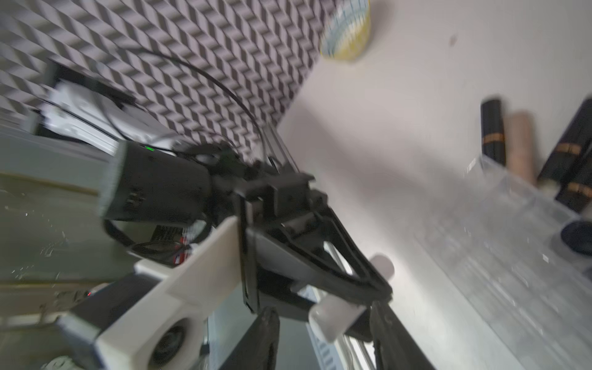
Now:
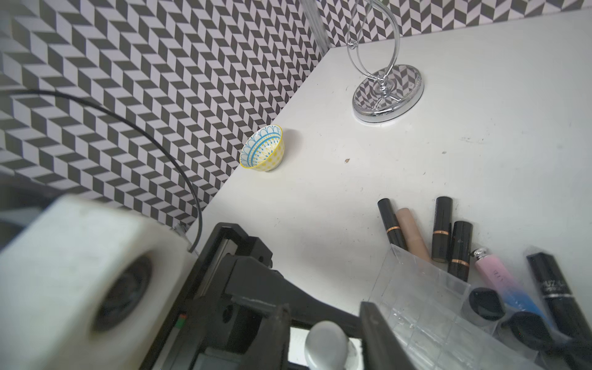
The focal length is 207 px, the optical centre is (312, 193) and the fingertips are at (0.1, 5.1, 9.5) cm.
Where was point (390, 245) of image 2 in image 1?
[480, 155]
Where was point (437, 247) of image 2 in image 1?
[553, 166]
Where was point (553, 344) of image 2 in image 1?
out of view
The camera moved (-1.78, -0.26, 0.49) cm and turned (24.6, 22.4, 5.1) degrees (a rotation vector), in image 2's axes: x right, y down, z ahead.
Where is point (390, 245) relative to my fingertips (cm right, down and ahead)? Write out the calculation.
Match in image 1: (480, 155)
Lens distortion: small, but non-square pixels can throw off triangulation
Depth by eye ≈ 29.2 cm
Right of the camera ≈ 10.9 cm
Down from the camera ≈ 6.8 cm
From the fingertips = (right, down, depth) - fingertips = (10.9, 6.8, 29.2) - (0.1, 5.1, 9.5) = (10.8, 1.7, 19.7) cm
Would closing now pinch that exact spot? no
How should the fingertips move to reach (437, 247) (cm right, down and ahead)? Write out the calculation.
Match in image 1: (553, 166)
Lens distortion: small, but non-square pixels can throw off triangulation
Depth by eye ≈ 25.4 cm
Right of the camera ≈ 15.3 cm
Down from the camera ≈ 6.0 cm
From the fingertips = (right, down, depth) - fingertips = (15.3, 6.0, 25.4) - (0.1, 5.1, 9.5) = (15.2, 0.9, 15.9) cm
Would closing now pinch that exact spot? no
